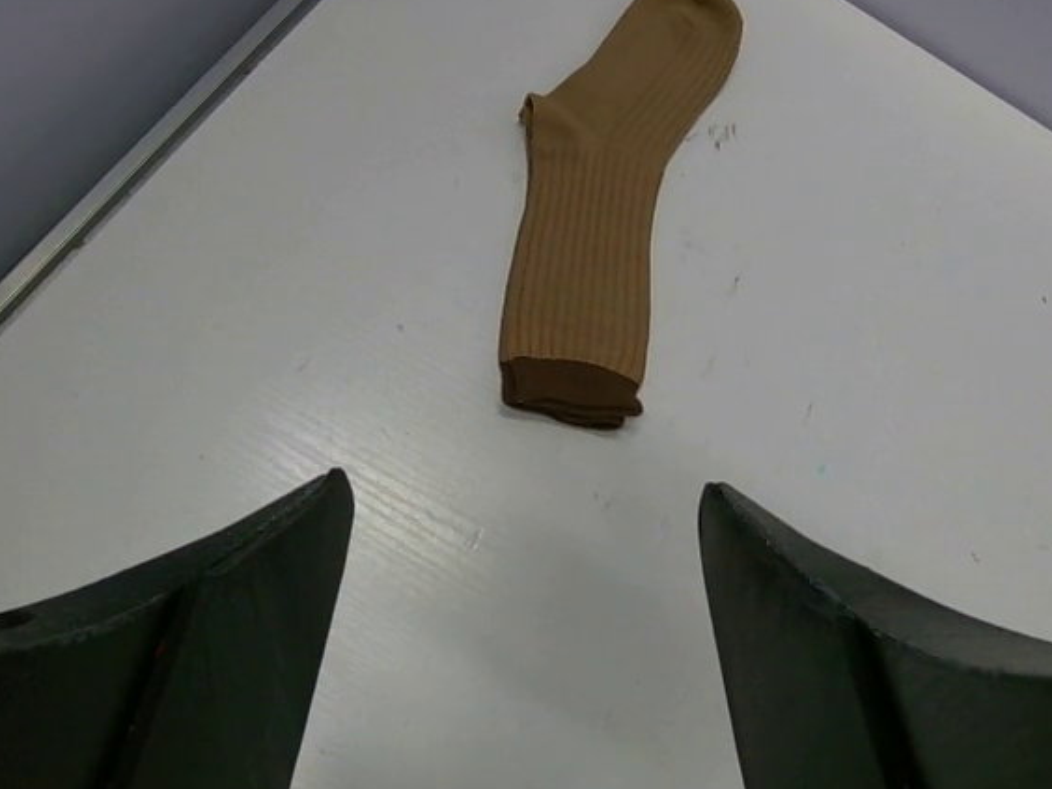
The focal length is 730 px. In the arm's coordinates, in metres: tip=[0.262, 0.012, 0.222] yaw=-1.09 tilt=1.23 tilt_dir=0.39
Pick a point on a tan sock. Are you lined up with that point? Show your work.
Tan sock: at (603, 135)
Where the gripper would land, going straight down: (430, 592)
Gap right in the picture ≈ 0.082 m
Gap up in the picture ≈ 0.267 m
Picture right, in the arm's axes = (cos(yaw), sin(yaw)) = (cos(-1.09), sin(-1.09)) = (0.462, -0.887)
Picture up, in the arm's axes = (-sin(yaw), cos(yaw)) = (0.887, 0.462)
Move = gap right × picture right + gap up × picture up = 0.082 × (0.462, -0.887) + 0.267 × (0.887, 0.462) = (0.275, 0.051) m
Target = tip + move = (0.262, 0.012) + (0.275, 0.051) = (0.537, 0.063) m
Length of the move = √(0.275² + 0.051²) = 0.280 m
Lined up (within 0.02 m)? 0.280 ≥ 0.02, so no
